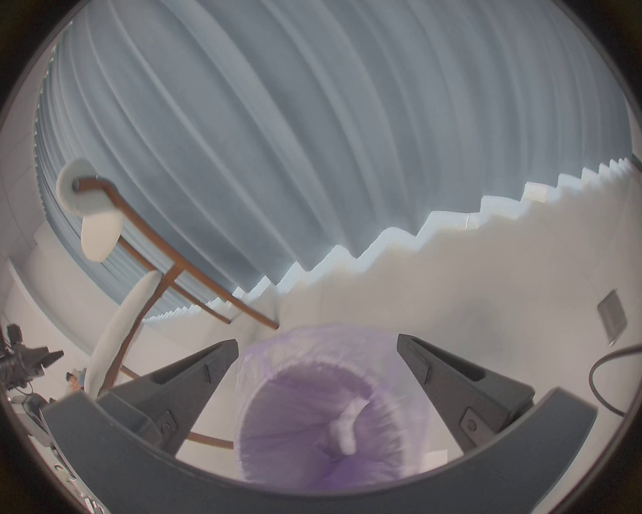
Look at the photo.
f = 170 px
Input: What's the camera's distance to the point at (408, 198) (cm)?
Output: 42.7 cm
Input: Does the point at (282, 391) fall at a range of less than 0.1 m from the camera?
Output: no
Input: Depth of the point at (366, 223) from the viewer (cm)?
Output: 54.9 cm
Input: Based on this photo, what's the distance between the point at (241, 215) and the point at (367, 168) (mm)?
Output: 448 mm
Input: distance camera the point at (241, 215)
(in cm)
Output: 57.8 cm
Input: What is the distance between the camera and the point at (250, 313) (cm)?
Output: 50.7 cm
